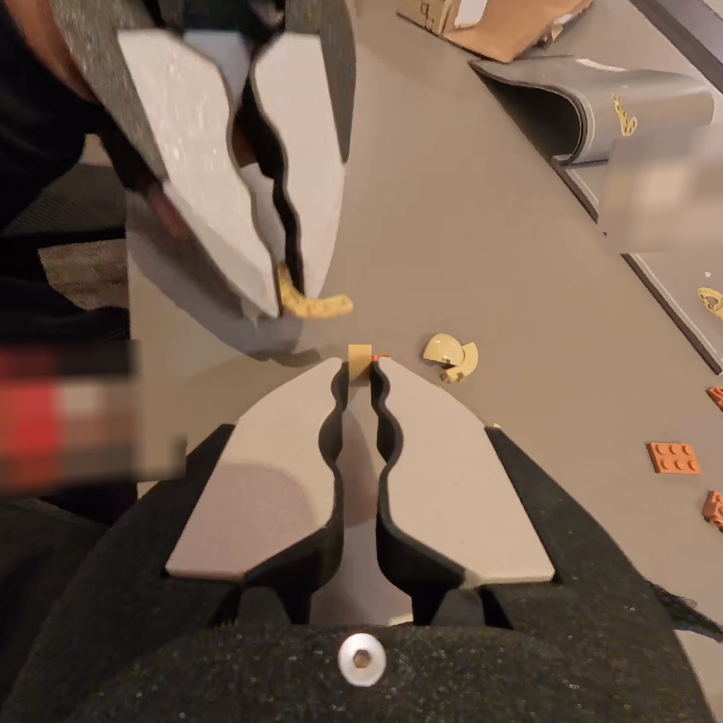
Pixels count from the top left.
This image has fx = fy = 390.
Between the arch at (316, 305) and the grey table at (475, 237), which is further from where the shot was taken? The grey table.
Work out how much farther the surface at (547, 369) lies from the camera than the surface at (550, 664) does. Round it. About 17 cm.
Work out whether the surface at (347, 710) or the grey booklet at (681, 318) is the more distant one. The grey booklet at (681, 318).
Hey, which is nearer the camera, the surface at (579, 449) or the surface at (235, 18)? The surface at (235, 18).
